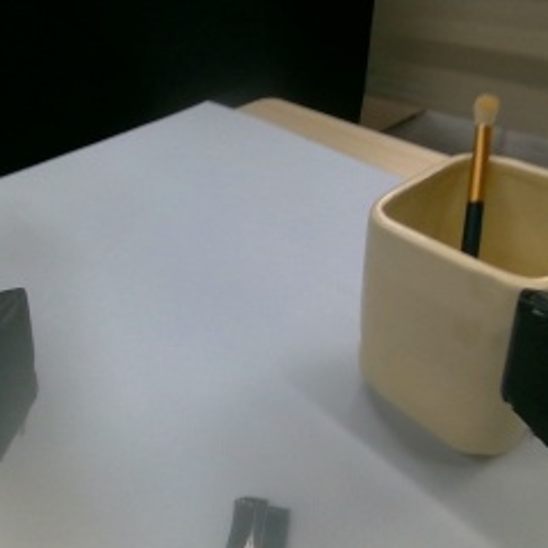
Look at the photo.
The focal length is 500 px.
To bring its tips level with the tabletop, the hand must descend 15.2 cm.
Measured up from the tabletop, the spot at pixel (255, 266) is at 0.0 cm.
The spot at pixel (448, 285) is 9.8 cm above the tabletop.
